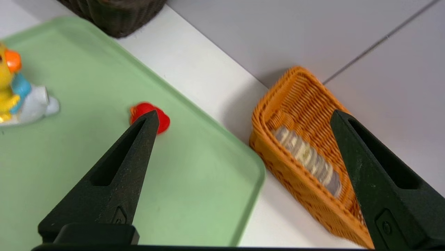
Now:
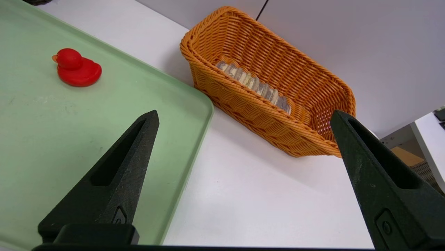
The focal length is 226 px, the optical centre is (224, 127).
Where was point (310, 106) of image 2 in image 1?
hidden
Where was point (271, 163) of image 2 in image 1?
[311, 241]
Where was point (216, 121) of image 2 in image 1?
[265, 186]
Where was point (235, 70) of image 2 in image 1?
[295, 140]
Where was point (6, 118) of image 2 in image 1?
[81, 167]
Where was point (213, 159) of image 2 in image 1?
[257, 230]
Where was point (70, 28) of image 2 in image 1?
[145, 69]
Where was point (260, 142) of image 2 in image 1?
[303, 214]
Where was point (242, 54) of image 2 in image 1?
[299, 112]
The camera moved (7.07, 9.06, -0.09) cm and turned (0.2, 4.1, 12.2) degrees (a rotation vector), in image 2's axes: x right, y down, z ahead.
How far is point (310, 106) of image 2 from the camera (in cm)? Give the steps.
Match in image 1: hidden, so can't triangulate
Depth: about 45.7 cm
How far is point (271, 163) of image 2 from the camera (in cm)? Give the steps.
Match in image 1: (311, 241)
Lens distortion: small
With the camera's turn undone = (311, 241) rotated by (-0.2, -4.1, -12.2) degrees = (315, 220)
Disparity in y = 220 - 163 = 57 px
Pixels from centre = 220 - 127 = 93 px
Depth = (focal length * move down - pixels from centre * move ahead) / disparity = (226 * 9.06 - 93 * (-0.09)) / 57 = (2047.56 - (-8.37)) / 57 = 2055.93 / 57 = 36.1 cm
